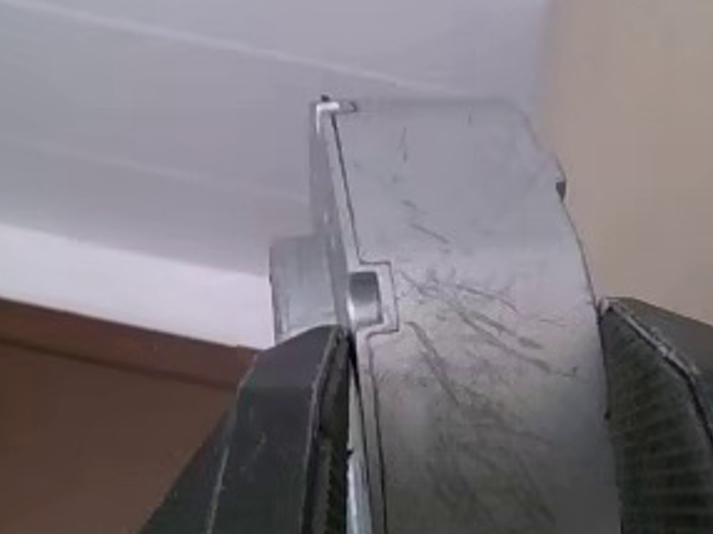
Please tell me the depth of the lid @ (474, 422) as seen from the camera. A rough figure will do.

around 10 cm

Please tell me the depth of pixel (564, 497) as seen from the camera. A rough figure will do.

around 10 cm

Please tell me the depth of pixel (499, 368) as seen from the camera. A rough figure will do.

around 10 cm

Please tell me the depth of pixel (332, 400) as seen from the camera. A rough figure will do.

around 8 cm

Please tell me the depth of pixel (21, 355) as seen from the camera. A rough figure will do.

around 113 cm

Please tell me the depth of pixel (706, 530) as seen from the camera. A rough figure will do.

around 7 cm

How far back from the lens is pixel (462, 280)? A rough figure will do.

around 10 cm

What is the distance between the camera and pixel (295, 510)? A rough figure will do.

around 7 cm

